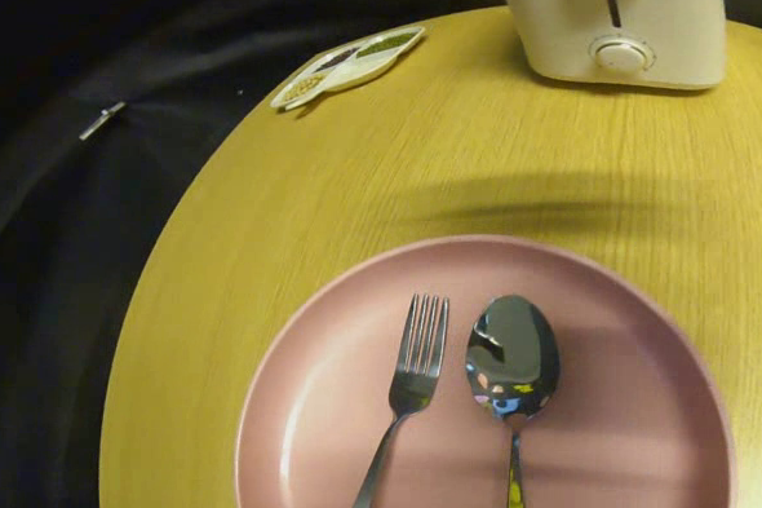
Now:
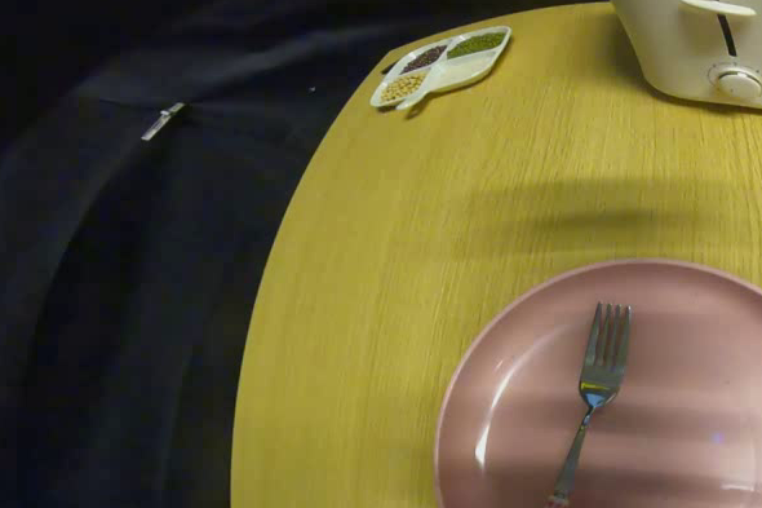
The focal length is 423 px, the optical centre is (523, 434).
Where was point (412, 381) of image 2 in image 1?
[239, 387]
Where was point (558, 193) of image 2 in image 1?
[407, 181]
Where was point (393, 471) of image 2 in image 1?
[220, 485]
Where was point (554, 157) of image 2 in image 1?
[414, 146]
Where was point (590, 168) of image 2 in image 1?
[446, 155]
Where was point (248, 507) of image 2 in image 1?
out of view
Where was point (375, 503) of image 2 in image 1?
out of view
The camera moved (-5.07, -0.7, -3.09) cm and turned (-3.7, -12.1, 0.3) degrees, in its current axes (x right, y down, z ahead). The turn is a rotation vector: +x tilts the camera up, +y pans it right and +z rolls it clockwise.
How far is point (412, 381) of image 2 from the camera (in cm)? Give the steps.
In image 1: (239, 387)
Lens distortion: too large to triangulate
Estimated depth ≈ 27.7 cm
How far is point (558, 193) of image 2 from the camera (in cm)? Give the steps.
In image 1: (407, 181)
Lens distortion: too large to triangulate
Estimated depth ≈ 23.4 cm
